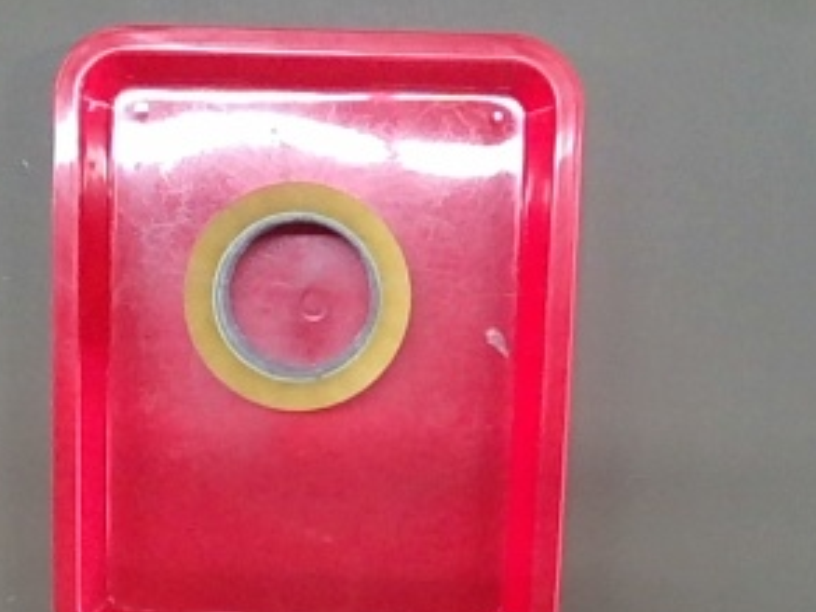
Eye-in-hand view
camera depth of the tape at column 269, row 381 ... 53.8cm.
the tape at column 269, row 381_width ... 11.1cm.
